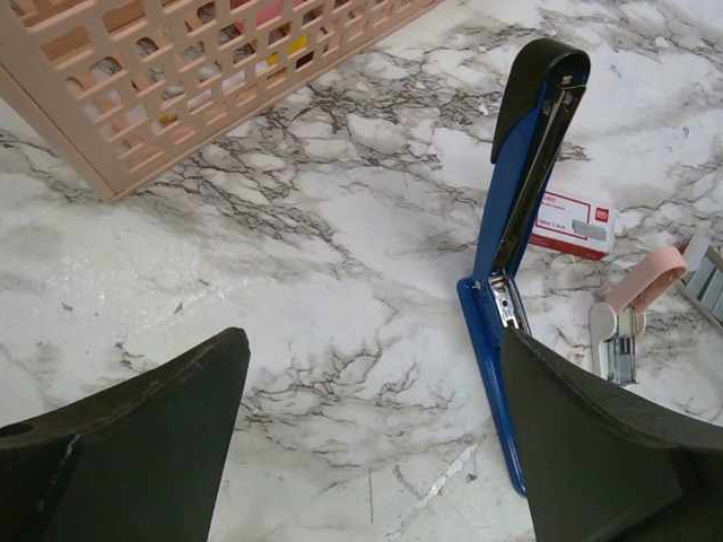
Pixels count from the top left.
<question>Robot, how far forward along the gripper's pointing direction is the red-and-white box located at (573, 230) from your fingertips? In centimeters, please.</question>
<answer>16.0 centimetres</answer>
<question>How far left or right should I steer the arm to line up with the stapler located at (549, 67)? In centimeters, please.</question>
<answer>right by 7.1 centimetres</answer>
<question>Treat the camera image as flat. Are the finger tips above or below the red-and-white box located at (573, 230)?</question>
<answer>below</answer>
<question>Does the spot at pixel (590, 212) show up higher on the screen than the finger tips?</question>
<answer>yes</answer>
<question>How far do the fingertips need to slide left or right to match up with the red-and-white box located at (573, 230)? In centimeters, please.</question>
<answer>right by 13.1 centimetres</answer>
